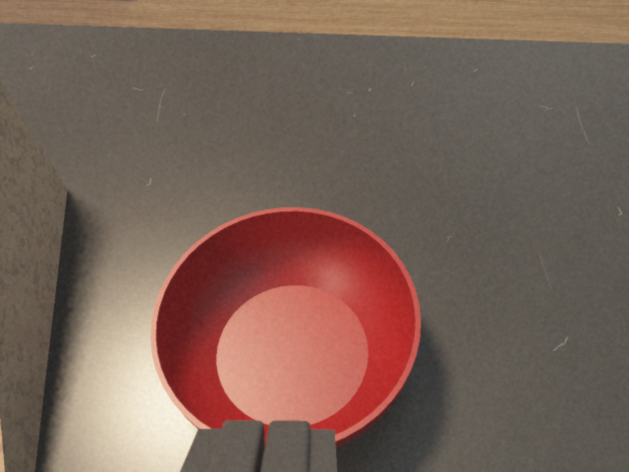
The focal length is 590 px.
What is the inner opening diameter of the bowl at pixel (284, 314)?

~92 mm

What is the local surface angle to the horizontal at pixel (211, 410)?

~52°

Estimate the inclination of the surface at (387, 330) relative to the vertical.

~40°

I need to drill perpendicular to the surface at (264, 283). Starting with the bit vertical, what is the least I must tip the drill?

~41°

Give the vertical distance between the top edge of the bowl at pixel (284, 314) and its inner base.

~32 mm

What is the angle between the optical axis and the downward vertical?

~35°

